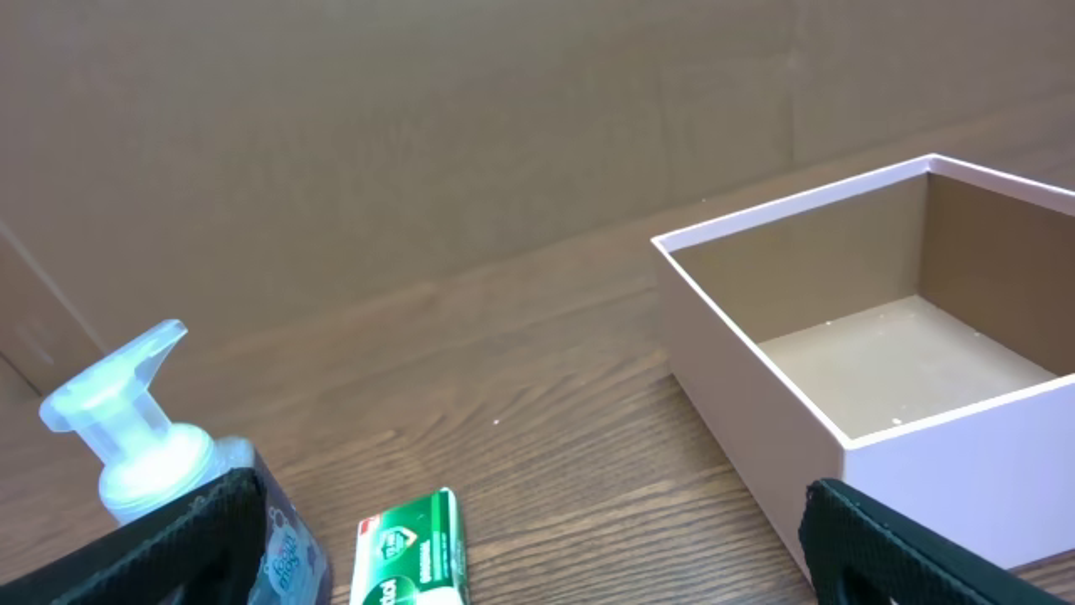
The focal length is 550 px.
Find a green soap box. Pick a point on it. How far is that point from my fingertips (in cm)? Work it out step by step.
Where the fingertips would meet: at (533, 497), depth ~ 9.5 cm
Green soap box: at (412, 555), depth ~ 26.8 cm
Forward = object depth - fingertip depth = 26.8 - 9.5 = 17.3 cm
Right of the fingertips ~ -6.1 cm
Down from the fingertips ~ 9.0 cm
Total distance = sqrt(forward**2 + right**2 + down**2) = sqrt(17.3**2 + (-6.1)**2 + 9.0**2) = 20.4 cm
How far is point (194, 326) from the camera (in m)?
0.601
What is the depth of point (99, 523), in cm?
39.5
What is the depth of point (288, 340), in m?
0.579
